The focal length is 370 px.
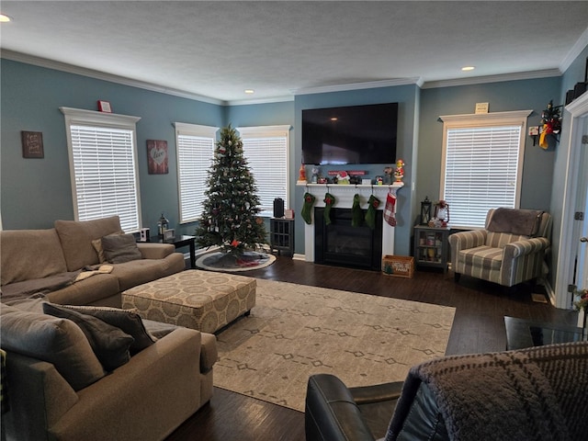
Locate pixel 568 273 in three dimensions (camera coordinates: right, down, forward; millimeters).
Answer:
(2978, 574, 4039)

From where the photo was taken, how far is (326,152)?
579 cm

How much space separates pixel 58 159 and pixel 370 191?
4114 mm

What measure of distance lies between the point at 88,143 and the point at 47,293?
2212 mm

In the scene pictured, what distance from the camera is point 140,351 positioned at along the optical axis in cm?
200

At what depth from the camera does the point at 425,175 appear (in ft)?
18.7

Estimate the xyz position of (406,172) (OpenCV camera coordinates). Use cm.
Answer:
(162, -69, 536)

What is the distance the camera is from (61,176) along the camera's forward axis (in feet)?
14.5

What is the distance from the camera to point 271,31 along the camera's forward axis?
3.29 metres

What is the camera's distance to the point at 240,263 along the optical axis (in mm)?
5945

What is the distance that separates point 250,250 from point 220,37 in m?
3.42

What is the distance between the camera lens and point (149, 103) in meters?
5.59

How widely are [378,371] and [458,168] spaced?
3.73 metres

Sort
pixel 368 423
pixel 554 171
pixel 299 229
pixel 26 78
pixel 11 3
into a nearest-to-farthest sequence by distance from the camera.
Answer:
pixel 368 423 → pixel 11 3 → pixel 26 78 → pixel 554 171 → pixel 299 229

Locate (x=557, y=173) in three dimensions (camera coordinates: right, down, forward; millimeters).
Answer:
(3300, -593, 4664)

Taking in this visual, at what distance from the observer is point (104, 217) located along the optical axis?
4969 mm

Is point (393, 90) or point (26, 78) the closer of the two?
point (26, 78)

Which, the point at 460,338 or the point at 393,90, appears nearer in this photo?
the point at 460,338

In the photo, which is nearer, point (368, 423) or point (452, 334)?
point (368, 423)

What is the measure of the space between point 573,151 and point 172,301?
4.32m

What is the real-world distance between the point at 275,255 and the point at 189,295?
3.33m

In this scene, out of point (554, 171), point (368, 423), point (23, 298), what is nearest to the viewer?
point (368, 423)

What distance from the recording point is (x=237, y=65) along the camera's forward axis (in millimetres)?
4480
